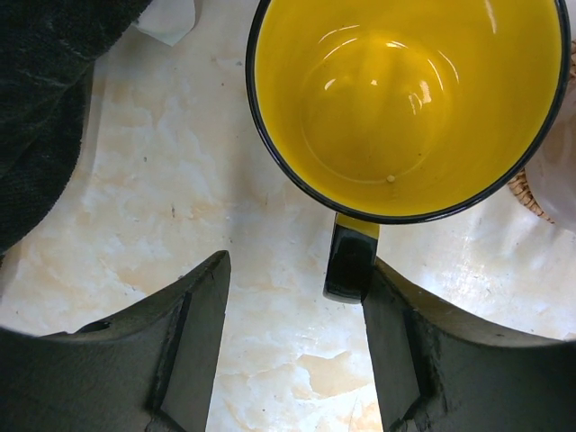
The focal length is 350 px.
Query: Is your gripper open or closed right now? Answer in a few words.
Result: It is open.
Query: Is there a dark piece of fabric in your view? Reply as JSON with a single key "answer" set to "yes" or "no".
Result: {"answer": "yes"}
Query: So how far is the yellow cup seen at (405, 100) from the point at (535, 197)? No need to be exact.
Result: roughly 3 inches
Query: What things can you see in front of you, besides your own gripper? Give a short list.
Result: Yellow cup, dark cloth, pale rounded object, white scrap, marbled surface
